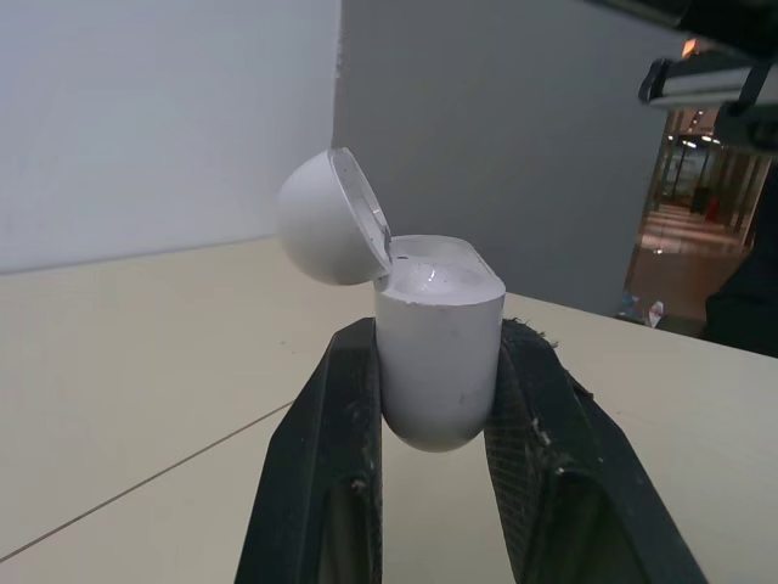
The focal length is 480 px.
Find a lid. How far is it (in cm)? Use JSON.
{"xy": [333, 230], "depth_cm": 6.9}
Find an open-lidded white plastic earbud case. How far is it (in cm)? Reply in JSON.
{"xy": [460, 298], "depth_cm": 7.0}
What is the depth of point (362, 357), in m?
0.078
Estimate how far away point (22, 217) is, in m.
0.505
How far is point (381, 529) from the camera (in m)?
0.066
